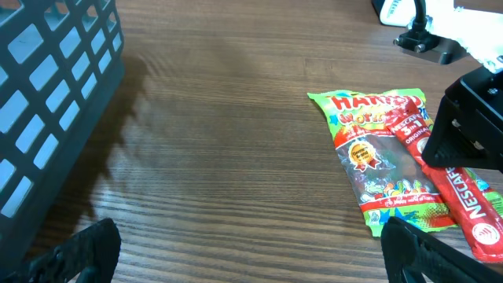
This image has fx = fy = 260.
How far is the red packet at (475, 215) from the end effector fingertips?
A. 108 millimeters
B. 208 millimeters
B.
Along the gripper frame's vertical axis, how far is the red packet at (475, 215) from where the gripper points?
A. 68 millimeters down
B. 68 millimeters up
A.
